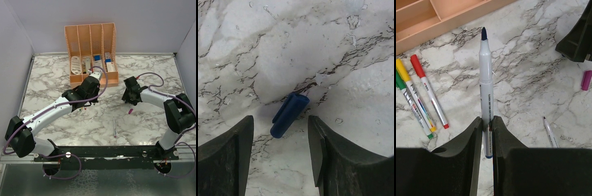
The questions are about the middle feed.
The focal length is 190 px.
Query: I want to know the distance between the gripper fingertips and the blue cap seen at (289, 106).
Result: About 1.5 cm straight-line.
